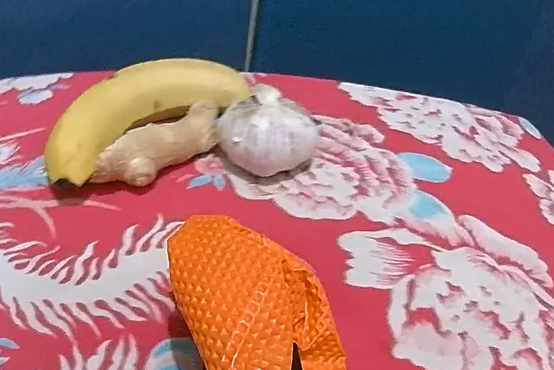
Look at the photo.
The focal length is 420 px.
Should a gripper that must stay clear of the garlic bulb at <267, 132> avoid moving left from the ginger root at <143, 150>, as seen by the camera?
Options: yes | no
-> no
Suppose the garlic bulb at <267, 132> is to be moved into the ginger root at <143, 150>'s column of the photo. Is the needed shift toward the right?
Options: no | yes
-> no
